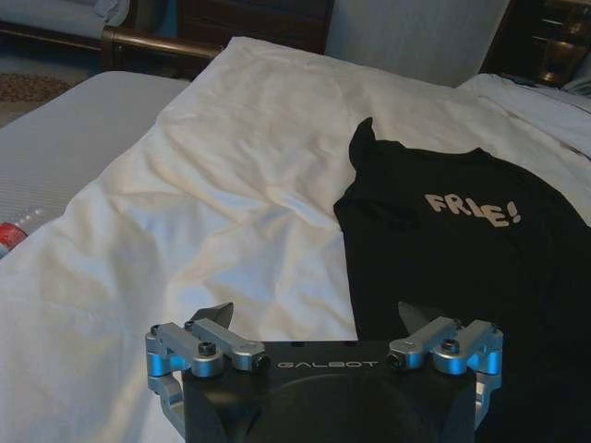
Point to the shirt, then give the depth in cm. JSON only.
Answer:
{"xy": [462, 250], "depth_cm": 50.5}

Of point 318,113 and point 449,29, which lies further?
point 449,29

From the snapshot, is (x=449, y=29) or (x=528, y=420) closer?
(x=528, y=420)

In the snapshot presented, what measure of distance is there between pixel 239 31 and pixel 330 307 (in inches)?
112.72

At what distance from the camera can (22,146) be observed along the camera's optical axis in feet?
2.911

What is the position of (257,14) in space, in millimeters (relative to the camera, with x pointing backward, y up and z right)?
(-2676, 1572, -290)

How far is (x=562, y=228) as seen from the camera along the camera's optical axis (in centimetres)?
58.2

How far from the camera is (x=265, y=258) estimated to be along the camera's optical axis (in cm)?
41.9

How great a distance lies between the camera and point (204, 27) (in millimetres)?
2717

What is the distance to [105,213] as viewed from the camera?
0.419m

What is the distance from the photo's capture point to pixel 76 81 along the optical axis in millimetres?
2489

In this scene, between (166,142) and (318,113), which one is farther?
(318,113)

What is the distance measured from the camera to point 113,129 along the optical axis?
104.7 centimetres

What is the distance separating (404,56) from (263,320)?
3.530 m

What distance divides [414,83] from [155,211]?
1.355 m

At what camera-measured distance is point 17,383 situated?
24.5 cm

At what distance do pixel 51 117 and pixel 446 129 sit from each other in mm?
1110

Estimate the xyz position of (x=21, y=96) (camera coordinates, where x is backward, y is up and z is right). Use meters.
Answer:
(-2.154, 0.776, -1.636)
